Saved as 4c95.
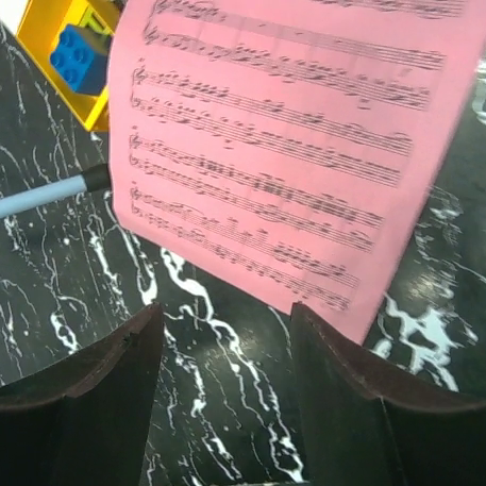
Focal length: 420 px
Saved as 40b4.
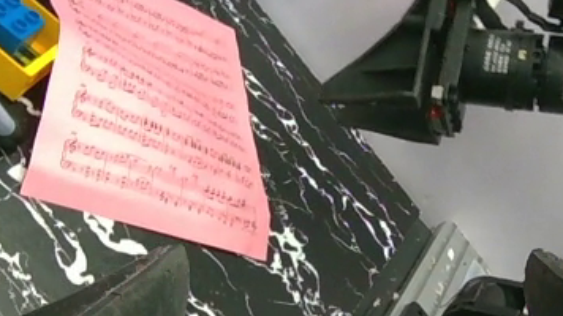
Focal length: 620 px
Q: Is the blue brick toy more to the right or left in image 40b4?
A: left
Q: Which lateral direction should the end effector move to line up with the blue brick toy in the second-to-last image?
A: left
